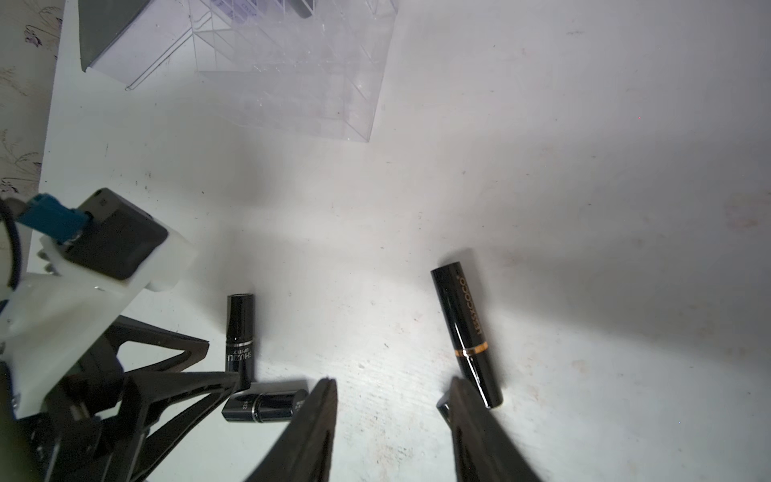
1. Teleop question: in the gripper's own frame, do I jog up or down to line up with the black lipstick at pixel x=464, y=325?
Down.
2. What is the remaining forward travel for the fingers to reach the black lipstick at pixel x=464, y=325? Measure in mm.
Around 59 mm.
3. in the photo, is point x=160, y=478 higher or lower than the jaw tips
Lower.
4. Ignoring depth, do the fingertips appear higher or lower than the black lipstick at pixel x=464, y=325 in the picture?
Lower.
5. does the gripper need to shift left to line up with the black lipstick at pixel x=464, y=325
No.
